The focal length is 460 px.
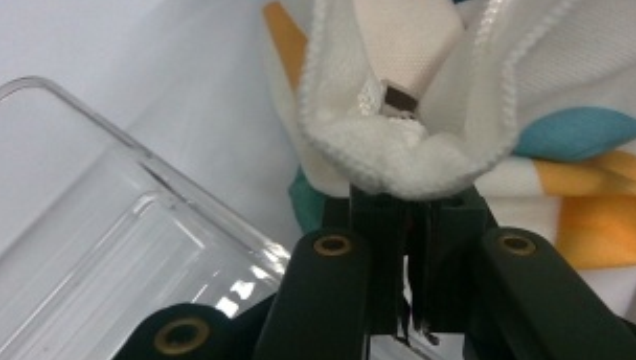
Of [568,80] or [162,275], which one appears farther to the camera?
[162,275]

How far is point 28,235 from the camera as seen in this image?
8.01 inches

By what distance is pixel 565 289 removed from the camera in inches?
2.43

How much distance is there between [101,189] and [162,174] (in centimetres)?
2.7

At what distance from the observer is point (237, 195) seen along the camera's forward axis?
195 mm

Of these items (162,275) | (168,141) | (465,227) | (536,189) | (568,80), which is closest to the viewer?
(465,227)

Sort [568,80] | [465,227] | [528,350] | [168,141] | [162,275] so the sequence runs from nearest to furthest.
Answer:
[528,350], [465,227], [568,80], [162,275], [168,141]

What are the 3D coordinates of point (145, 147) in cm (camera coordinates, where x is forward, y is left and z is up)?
(21.3, 7.8, 1.5)

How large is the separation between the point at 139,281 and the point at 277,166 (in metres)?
0.071

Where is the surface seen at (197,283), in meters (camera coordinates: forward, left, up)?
(0.182, 0.046, -0.040)

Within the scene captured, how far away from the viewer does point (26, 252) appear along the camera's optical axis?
0.200 metres

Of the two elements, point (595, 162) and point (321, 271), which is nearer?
point (321, 271)

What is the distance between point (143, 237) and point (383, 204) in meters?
0.140

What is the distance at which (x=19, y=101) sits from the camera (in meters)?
0.237

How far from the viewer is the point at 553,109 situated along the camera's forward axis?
0.384 ft

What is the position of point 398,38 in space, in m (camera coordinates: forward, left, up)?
(0.107, -0.020, 0.034)

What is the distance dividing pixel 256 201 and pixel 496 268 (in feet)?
0.443

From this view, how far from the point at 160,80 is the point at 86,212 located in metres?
0.071

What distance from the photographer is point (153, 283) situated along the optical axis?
18.5 cm

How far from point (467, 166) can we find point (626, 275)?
0.116 metres

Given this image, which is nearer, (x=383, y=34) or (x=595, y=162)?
(x=383, y=34)

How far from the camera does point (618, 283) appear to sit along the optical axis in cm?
15.2

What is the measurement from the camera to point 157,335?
0.061 m
